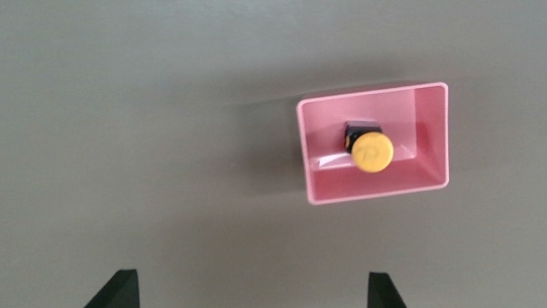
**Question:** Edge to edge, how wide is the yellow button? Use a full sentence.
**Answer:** The true width of the yellow button is 3.9 cm.

